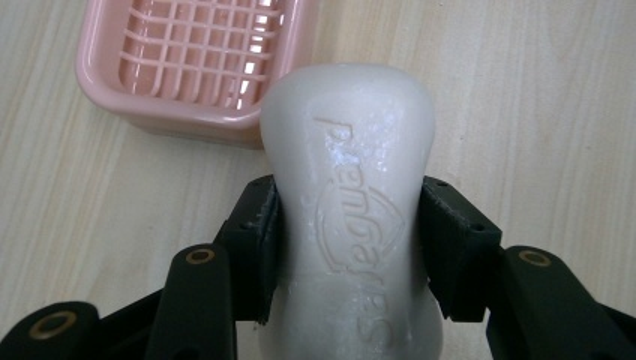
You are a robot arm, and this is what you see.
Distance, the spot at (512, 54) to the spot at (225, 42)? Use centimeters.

13.4cm.

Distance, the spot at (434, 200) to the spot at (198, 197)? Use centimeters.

11.1cm.

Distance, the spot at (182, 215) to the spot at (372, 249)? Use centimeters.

11.0cm.

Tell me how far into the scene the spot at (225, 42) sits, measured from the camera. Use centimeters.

14.1cm.

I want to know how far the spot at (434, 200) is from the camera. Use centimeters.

7.9cm.

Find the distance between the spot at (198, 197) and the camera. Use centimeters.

15.2cm.

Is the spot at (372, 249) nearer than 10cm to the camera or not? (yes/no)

Yes.

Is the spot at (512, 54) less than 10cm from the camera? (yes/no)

No.

